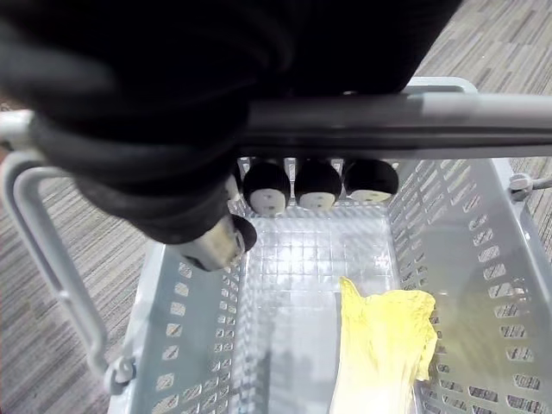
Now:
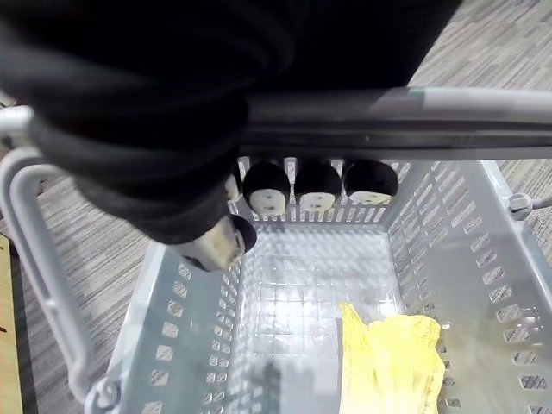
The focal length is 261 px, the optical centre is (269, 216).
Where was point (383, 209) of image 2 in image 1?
hidden
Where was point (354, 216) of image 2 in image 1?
hidden
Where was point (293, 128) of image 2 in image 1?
on the gripper
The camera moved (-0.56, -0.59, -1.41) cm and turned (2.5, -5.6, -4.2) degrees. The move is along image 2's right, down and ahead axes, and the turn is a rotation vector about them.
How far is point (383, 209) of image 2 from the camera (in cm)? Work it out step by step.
Same point in image 1: hidden, so can't triangulate
Depth by eye ≈ 35.8 cm
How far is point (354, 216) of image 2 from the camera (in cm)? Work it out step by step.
Same point in image 1: hidden, so can't triangulate
Depth by eye ≈ 38.1 cm
